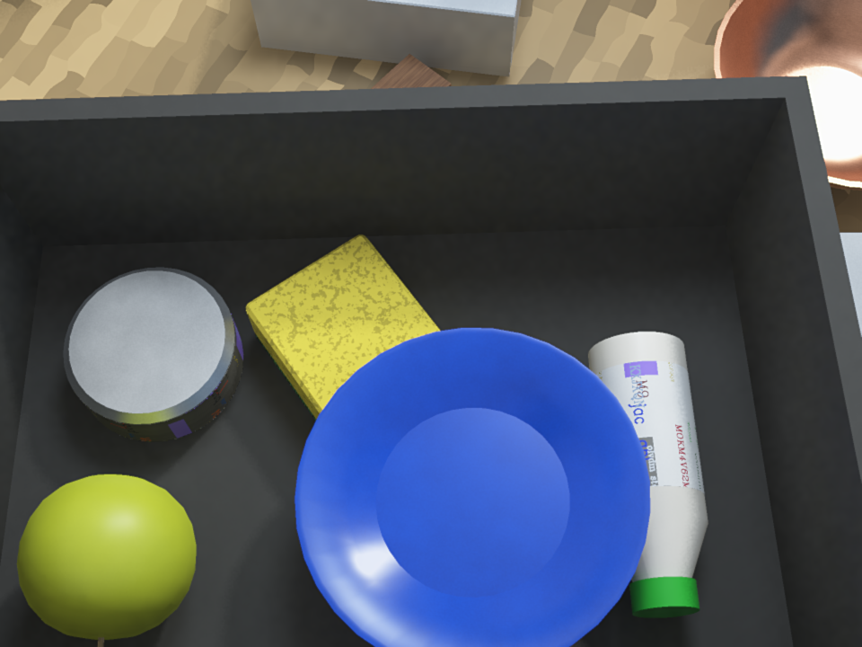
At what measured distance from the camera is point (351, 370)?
0.53m

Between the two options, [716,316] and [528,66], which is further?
[528,66]

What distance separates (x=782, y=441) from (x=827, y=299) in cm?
9.0

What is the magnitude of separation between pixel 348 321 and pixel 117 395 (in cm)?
11.7

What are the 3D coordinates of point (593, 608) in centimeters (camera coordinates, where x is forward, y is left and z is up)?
(46.1, -6.8, -12.0)

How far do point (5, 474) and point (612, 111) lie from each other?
1.123 feet

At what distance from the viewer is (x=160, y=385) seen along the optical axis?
0.53 metres

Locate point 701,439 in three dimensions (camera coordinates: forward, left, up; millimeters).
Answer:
(555, -137, -59)

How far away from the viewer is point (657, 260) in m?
0.60

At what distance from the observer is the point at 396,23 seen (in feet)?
2.05

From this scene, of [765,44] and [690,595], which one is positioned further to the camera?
[765,44]

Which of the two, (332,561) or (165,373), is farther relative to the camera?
(165,373)

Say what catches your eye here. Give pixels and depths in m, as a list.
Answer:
- plate (472, 495): 0.501 m

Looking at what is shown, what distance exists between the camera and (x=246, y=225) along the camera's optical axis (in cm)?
59.0

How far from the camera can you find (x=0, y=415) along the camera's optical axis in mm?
538

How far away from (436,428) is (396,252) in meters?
0.12

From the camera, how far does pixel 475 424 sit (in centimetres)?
51.5

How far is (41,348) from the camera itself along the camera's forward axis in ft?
1.90
